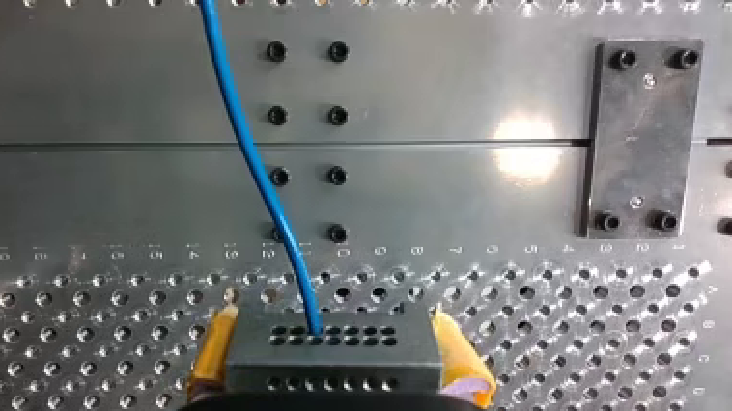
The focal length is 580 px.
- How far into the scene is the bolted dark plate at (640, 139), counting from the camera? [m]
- That's 0.295 metres.
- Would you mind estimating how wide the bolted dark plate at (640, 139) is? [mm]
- Roughly 52 millimetres.
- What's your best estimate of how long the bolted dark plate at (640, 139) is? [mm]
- close to 99 millimetres
